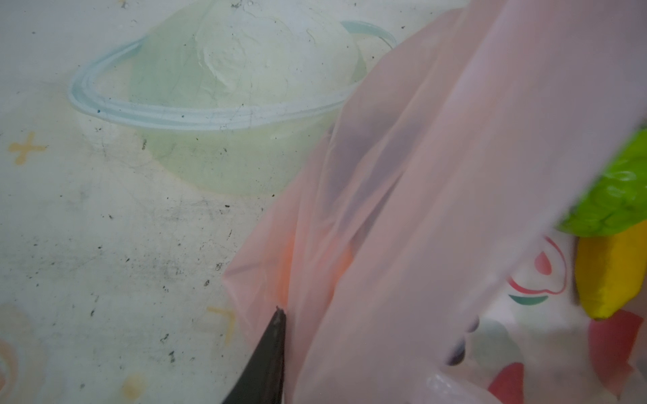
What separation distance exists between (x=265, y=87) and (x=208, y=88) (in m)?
0.047

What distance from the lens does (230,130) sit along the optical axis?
0.591ft

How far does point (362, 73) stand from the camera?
20.5cm

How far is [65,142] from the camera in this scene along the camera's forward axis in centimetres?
16.8

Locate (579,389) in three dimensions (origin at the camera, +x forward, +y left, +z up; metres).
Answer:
(0.147, -0.170, -0.117)

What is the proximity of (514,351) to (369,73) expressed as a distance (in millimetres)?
221

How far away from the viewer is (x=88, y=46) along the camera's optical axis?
19.3cm

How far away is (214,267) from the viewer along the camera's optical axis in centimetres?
15.2

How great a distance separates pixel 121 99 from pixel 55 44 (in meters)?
0.081

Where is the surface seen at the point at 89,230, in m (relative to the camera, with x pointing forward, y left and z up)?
(0.152, 0.152, -0.023)

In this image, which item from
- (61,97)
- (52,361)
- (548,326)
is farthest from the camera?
(61,97)

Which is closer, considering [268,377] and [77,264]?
[268,377]

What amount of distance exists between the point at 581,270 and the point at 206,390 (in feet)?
0.874

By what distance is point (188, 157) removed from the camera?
0.563 ft

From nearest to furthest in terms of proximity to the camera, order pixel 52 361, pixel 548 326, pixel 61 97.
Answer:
pixel 52 361
pixel 548 326
pixel 61 97

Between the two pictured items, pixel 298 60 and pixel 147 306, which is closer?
pixel 147 306

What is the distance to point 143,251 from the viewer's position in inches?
5.96

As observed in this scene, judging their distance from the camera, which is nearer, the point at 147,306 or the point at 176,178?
the point at 147,306

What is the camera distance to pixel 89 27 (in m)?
0.198

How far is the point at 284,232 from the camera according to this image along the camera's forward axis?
0.505 feet

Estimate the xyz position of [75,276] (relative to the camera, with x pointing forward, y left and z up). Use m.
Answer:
(0.145, 0.153, -0.049)

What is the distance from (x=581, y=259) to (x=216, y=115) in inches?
11.67

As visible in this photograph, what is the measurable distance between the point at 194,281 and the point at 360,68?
20.8 centimetres
